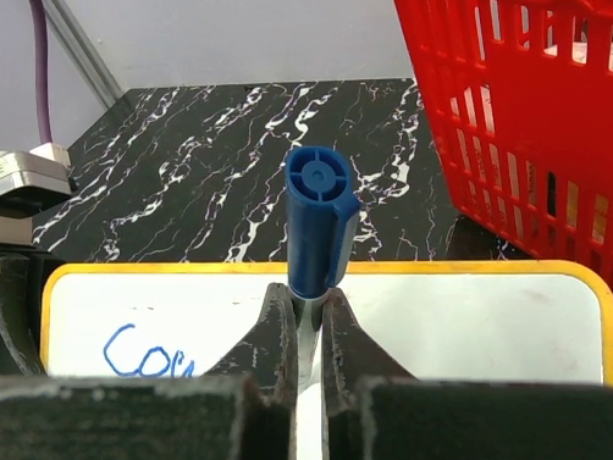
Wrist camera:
When you look at this photo, can you tell me which of the two, the point at (428, 160) or the point at (193, 148), is positioned farther away from the camera that took it? Tell me briefly. Answer: The point at (193, 148) is further away.
need distance the point at (105, 75) to the point at (193, 148)
Tell me briefly. Answer: 297 millimeters
From this vantage point, how far off is the point at (263, 249)? Tell me briefly. Answer: Roughly 466 millimeters.
